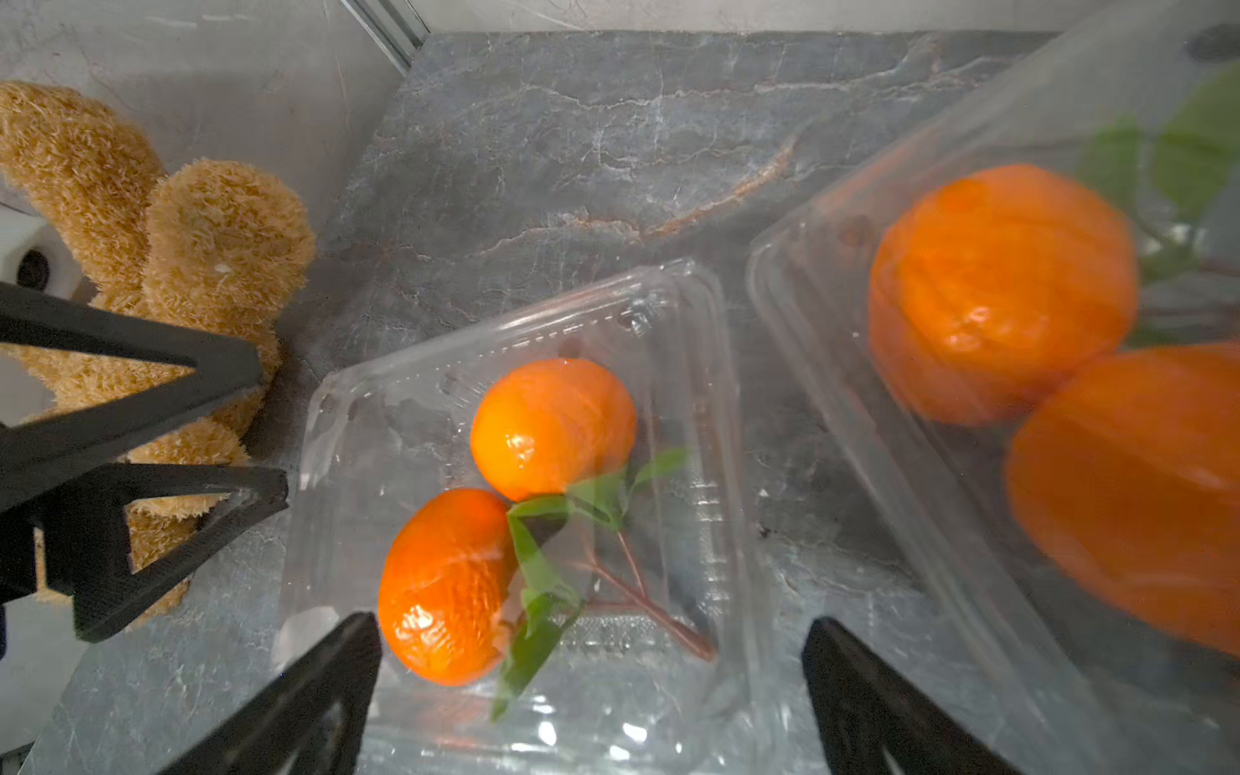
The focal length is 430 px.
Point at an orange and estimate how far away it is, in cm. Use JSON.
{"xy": [1005, 265], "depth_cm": 9.5}
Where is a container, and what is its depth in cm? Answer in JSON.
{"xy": [626, 706], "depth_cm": 16.0}
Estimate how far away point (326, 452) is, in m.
0.270
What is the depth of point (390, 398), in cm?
26.0
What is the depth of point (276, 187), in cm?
23.9
